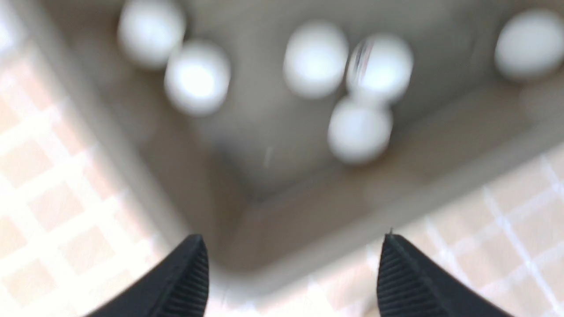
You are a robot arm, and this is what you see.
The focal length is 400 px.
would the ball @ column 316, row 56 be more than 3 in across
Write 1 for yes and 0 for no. 0
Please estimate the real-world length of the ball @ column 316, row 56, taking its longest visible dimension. 2.1 in.
